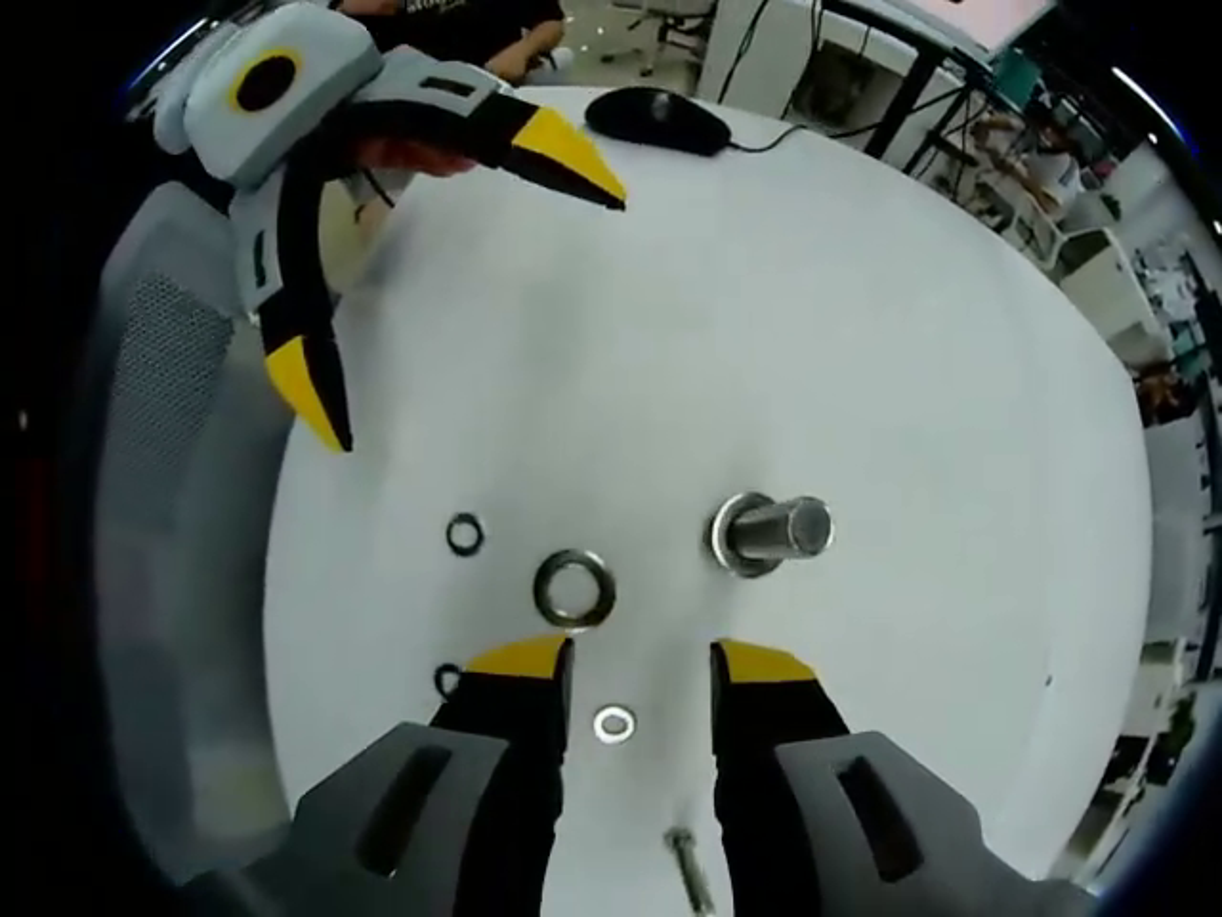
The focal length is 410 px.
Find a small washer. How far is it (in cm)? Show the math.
Pixel: (575, 621)
Endpoints: (533, 591), (615, 591)
Size in pixels = 615 − 533 = 82 px
Real size ≈ 3.5 cm
Depth = focal length × real size ÷ size in pixels = 410 × 3.5 ÷ 82 = 17.5 cm
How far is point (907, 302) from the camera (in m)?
0.21
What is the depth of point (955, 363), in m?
0.21
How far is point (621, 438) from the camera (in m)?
0.18
